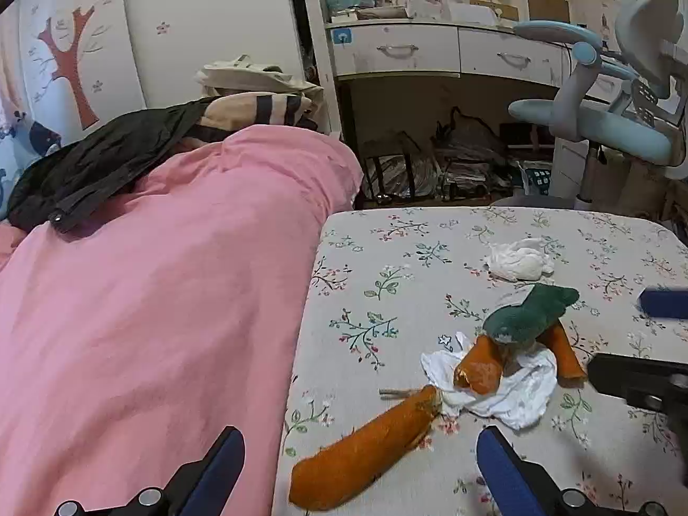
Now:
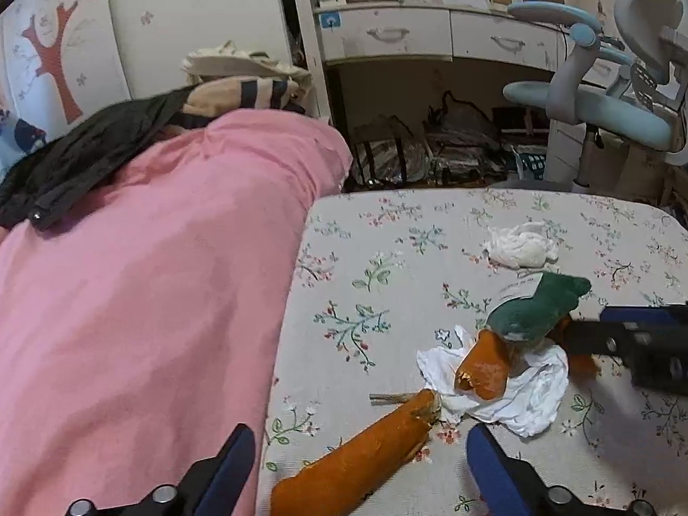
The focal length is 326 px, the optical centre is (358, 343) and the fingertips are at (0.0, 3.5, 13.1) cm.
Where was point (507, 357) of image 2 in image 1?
[500, 358]
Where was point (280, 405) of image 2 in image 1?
[299, 399]
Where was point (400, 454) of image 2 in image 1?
[404, 442]
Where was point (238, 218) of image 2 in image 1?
[258, 230]
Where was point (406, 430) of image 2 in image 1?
[410, 419]
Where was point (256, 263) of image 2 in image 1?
[275, 273]
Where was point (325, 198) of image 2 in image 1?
[339, 214]
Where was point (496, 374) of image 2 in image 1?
[490, 372]
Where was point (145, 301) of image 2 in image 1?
[174, 302]
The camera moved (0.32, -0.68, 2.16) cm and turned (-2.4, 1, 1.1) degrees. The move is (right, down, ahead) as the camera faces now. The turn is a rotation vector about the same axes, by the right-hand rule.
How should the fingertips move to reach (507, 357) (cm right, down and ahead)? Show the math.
Same point in image 1: (500, 358)
Lens distortion: small
Corrected for the turn = (500, 358) rotated by (2.4, -1, -1.1) degrees = (493, 342)
Shift in y = 342 - 357 = -15 px
Pixels from centre = 342 - 343 = -1 px
Depth = (focal length × move down - pixels from centre × move ahead) / shift = (326 × (-0.68) - (-1) × 2.16) / (-15) = (-221.68 - (-2.16)) / (-15) = -219.52 / (-15) = 14.6 cm
Right of the camera ≈ 7.3 cm
Down from the camera ≈ 0.7 cm
From the fingertips = (right, down, depth) - fingertips = (7.3, 0.7, 14.6) - (0.0, 3.5, 13.1) = (7.3, -2.8, 1.5) cm
Is that point where the fingertips would close? no
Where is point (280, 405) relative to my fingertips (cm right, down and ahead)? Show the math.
Same point in image 1: (299, 399)
Lens distortion: small
Corrected for the turn = (299, 399) rotated by (2.4, -1, -1.1) degrees = (294, 386)
Shift in y = 386 - 405 = -19 px
Pixels from centre = 386 - 343 = 43 px
Depth = (focal length × move down - pixels from centre × move ahead) / shift = (326 × (-0.68) - 43 × 2.16) / (-19) = (-221.68 - 92.88) / (-19) = -314.56 / (-19) = 16.6 cm
Right of the camera ≈ -4.1 cm
Down from the camera ≈ 3.3 cm
From the fingertips = (right, down, depth) - fingertips = (-4.1, 3.3, 16.6) - (0.0, 3.5, 13.1) = (-4.1, -0.2, 3.5) cm
Is that point where the fingertips would close? no
